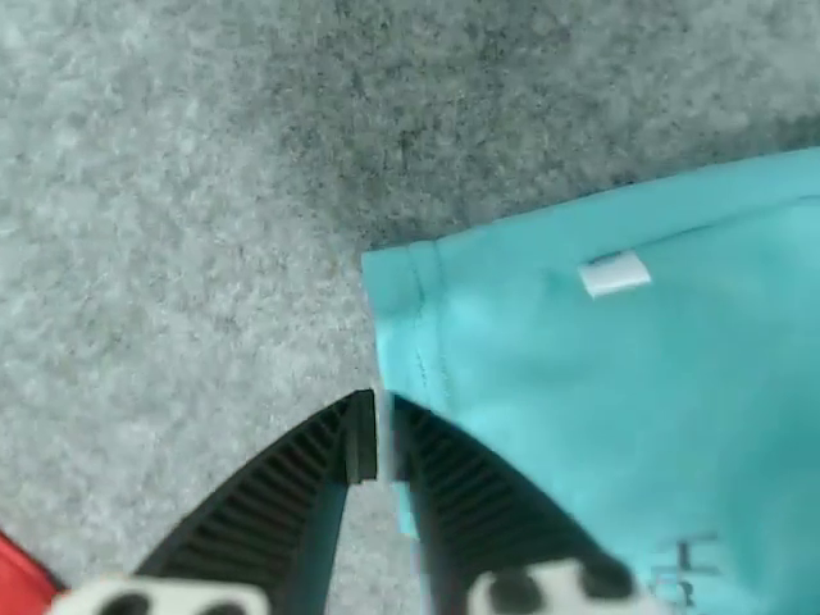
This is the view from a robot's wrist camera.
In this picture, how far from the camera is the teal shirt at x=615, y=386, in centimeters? I'd estimate 14.7 centimeters.
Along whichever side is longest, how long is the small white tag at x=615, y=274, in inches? Best guess, 0.6 inches.
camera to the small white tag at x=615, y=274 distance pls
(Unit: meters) It's about 0.141 meters away.
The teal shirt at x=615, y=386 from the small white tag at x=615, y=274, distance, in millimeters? I'd say 29 millimeters.
